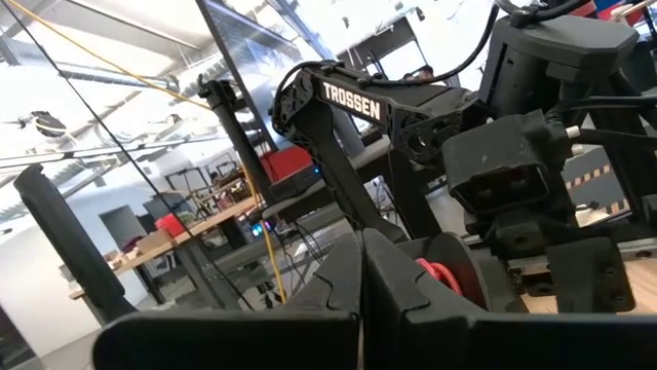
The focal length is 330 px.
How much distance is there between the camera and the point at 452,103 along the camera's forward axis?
29.5 cm

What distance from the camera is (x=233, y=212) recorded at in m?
2.31

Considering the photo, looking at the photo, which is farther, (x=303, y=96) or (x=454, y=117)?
(x=303, y=96)

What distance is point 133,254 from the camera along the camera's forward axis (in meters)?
2.54

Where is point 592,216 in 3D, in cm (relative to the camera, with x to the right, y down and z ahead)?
(43.4, 4.6, 54.6)

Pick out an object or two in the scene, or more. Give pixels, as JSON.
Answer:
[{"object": "red coil", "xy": [440, 274]}]

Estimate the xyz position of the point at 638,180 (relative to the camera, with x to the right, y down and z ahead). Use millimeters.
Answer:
(377, -10, 404)

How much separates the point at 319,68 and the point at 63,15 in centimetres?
375.7

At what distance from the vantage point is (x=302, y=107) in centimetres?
44.0

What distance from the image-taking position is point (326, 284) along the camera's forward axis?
0.220ft

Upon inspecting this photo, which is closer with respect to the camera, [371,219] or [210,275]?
[371,219]

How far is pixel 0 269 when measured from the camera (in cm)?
443.2

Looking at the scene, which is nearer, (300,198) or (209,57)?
(300,198)

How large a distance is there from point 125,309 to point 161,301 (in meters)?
1.95

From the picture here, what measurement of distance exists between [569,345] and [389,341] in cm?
4.1

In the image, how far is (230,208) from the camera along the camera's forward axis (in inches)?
92.22

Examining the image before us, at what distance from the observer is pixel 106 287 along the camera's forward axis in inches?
62.54

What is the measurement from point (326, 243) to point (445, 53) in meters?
4.39
